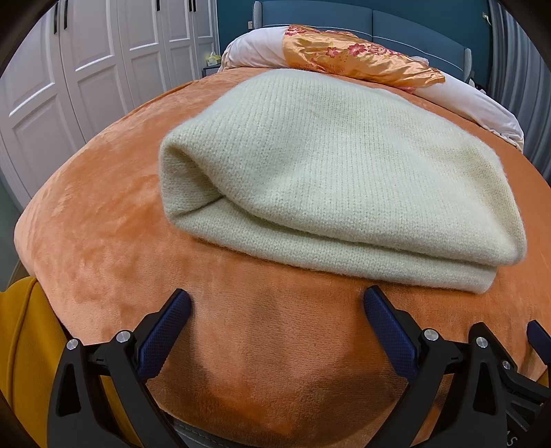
depth to the orange bed cover near [103, 227] = 11.6 centimetres
distance camera to the cream knitted sweater near [338, 179] = 9.2 centimetres
depth reading for point [200, 180] = 9.0 centimetres
point [266, 182] distance to camera = 8.8 centimetres
estimated 3D distance, the orange bed cover near [103, 227] to point [184, 198] = 8.7 centimetres
direct distance point [336, 355]–point [266, 182] = 8.1 centimetres
